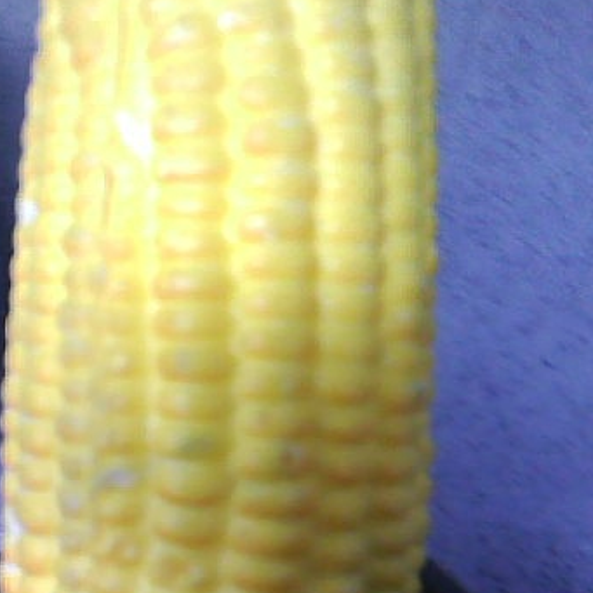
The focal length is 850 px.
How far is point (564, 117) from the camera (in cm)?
36.1
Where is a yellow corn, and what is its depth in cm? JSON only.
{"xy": [218, 453], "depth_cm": 7.8}
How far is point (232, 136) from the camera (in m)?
0.079
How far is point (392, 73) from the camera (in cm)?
8.6
